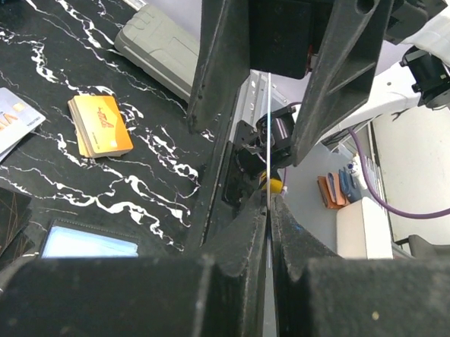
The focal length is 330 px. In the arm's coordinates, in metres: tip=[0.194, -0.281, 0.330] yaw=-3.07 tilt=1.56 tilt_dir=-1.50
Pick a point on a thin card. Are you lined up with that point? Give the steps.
Thin card: pixel (8, 256)
Going straight down, the gripper lands at: (51, 317)
Gap right in the picture ≈ -0.058 m
Gap up in the picture ≈ 0.046 m
Picture right, in the arm's axes = (cos(yaw), sin(yaw)) = (cos(-3.07), sin(-3.07)) = (-0.997, -0.072)
Picture up, in the arm's axes = (-sin(yaw), cos(yaw)) = (0.072, -0.997)
Move = gap right × picture right + gap up × picture up = -0.058 × (-0.997, -0.072) + 0.046 × (0.072, -0.997) = (0.061, -0.042) m
New position = tip + move = (0.194, -0.281) + (0.061, -0.042) = (0.255, -0.323) m
Length of the move = √(0.061² + (-0.042)²) = 0.074 m
Lined up (within 0.02 m)? 0.074 ≥ 0.02, so no
